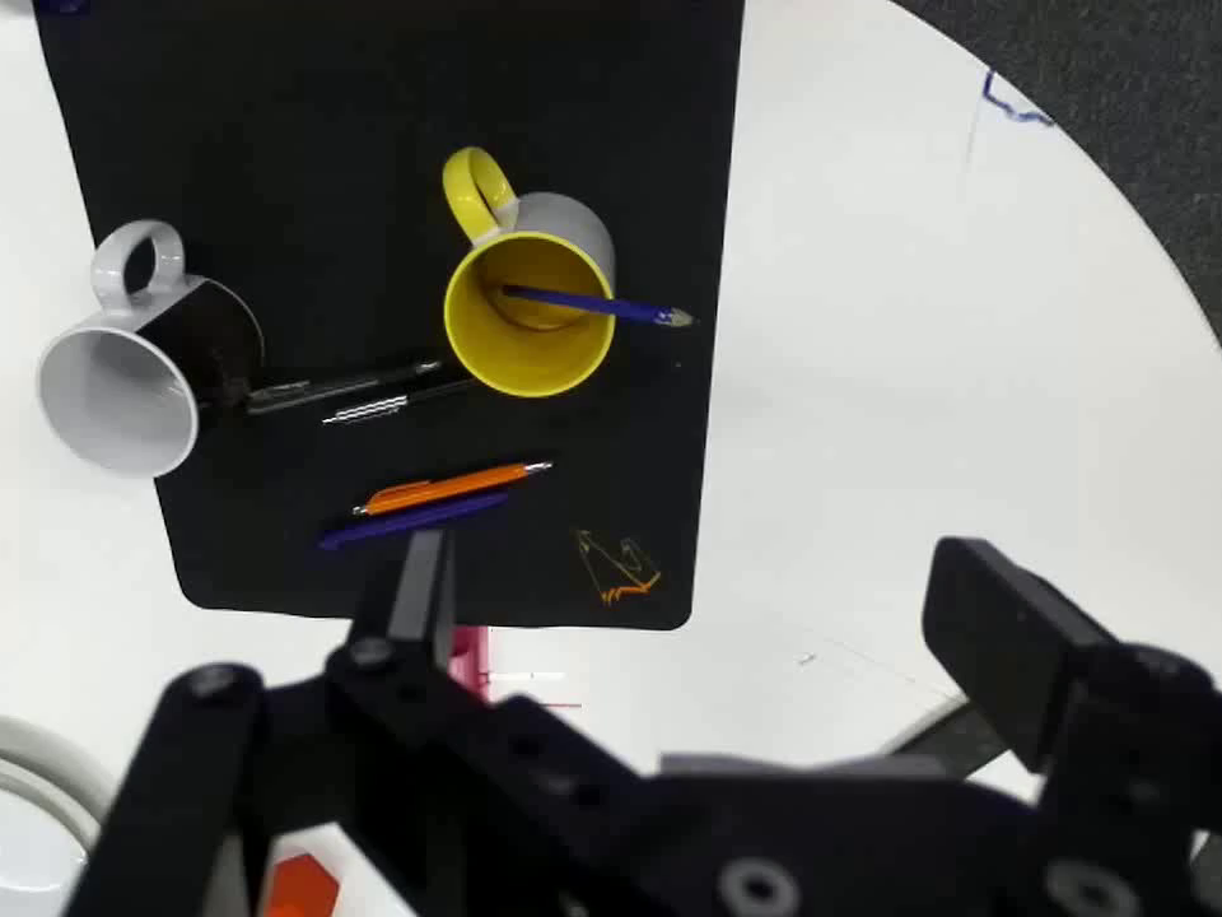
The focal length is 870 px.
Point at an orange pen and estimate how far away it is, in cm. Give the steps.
Location: (423, 492)
Opposite edges: (352, 508), (548, 462)
Apparent size = sqrt((548 - 352)^2 + (508 - 462)^2) = 201 px
True size: about 13.8 cm
Depth = focal length * true size / apparent size = 870 * 13.8 / 201 = 59.7 cm
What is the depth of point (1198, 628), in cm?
56.3
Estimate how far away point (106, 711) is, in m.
0.715
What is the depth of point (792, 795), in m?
0.084
